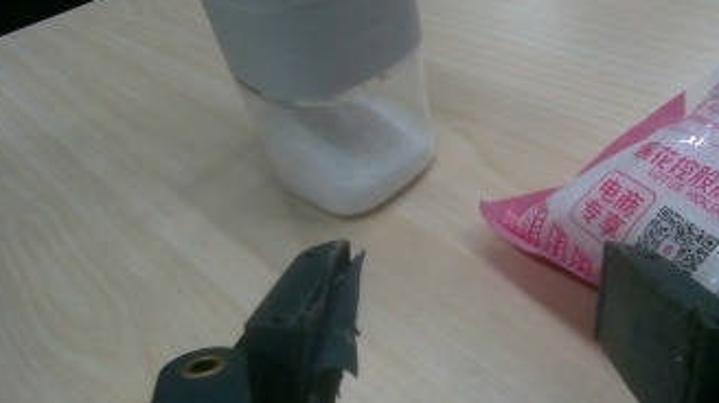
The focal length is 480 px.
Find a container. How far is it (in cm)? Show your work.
Location: (329, 110)
Opposite edges: (247, 100), (423, 82)
Size in the image = √((423 - 247)² + (100 - 82)²) = 177 px
True size ≈ 7.6 cm
Depth = focal length × true size / size in the image = 480 × 7.6 / 177 = 20.6 cm
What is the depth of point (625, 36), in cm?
32.4
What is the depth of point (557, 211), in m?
0.181
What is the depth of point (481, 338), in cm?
18.2
